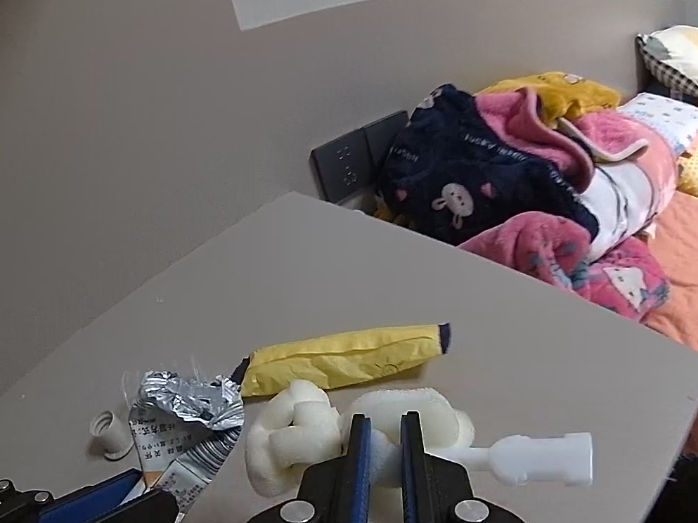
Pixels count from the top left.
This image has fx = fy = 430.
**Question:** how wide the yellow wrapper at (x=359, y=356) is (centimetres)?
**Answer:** 3.4 centimetres

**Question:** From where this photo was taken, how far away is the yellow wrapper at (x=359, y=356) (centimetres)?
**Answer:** 27.6 centimetres

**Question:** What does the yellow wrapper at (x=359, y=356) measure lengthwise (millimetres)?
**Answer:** 135 millimetres

